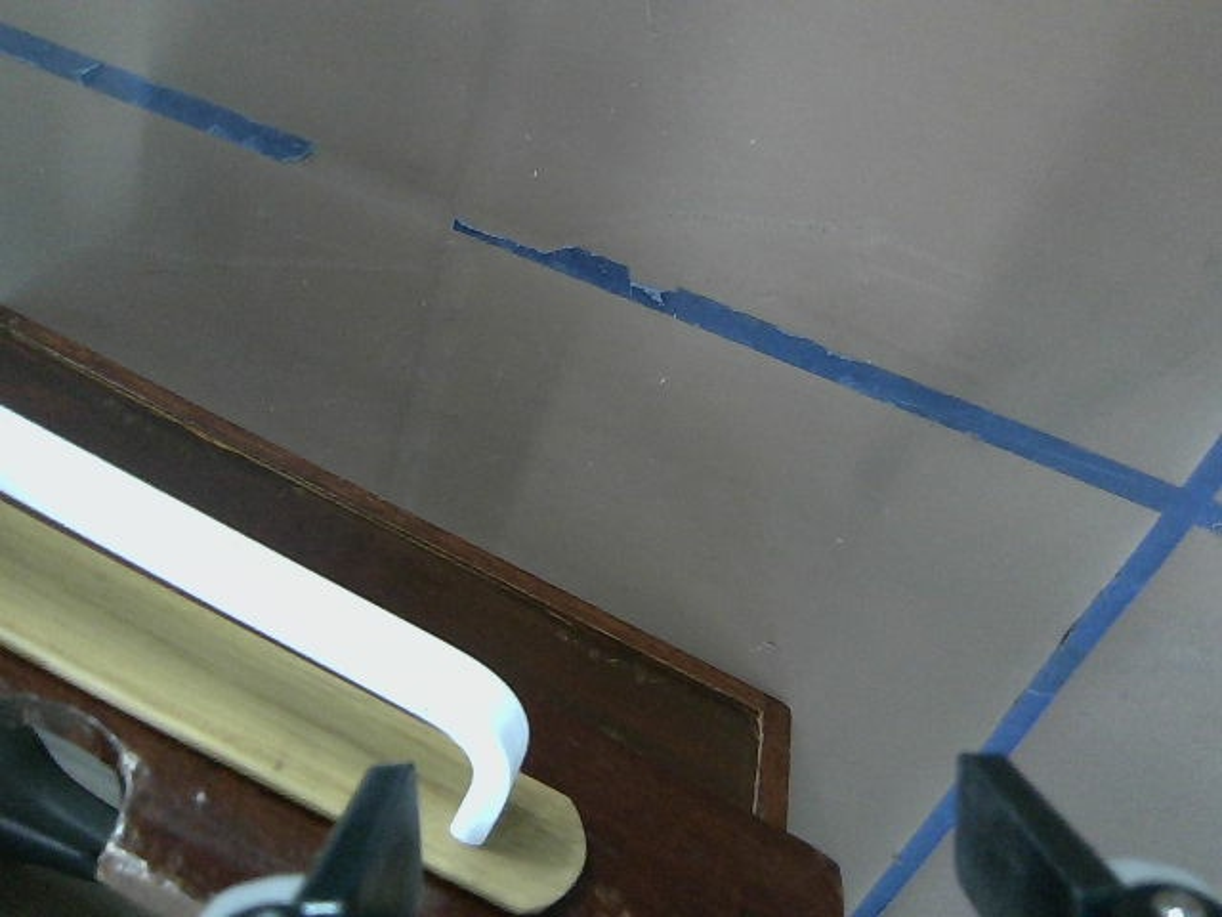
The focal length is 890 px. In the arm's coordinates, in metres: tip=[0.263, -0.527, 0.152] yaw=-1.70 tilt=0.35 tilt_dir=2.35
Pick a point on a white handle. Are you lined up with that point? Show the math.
White handle: pixel (252, 583)
Going straight down, the gripper lands at: (747, 459)
Offset right in the picture ~ -0.080 m
Offset up in the picture ~ 0.032 m, after correcting for the viewing angle (in raw pixels, the point is below the landing spot)
Picture right, in the arm's axes = (cos(yaw), sin(yaw)) = (cos(-1.70), sin(-1.70)) = (-0.129, -0.992)
Picture up, in the arm's axes = (-sin(yaw), cos(yaw)) = (0.992, -0.129)
Move = offset right * picture right + offset up * picture up = -0.080 * (-0.129, -0.992) + 0.032 * (0.992, -0.129) = (0.042, 0.075) m
Target = tip + move = (0.263, -0.527) + (0.042, 0.075) = (0.305, -0.452) m
Length of the move = sqrt(0.042**2 + 0.075**2) = 0.086 m
Lined up (within 0.02 m)? 0.086 >= 0.02, so no
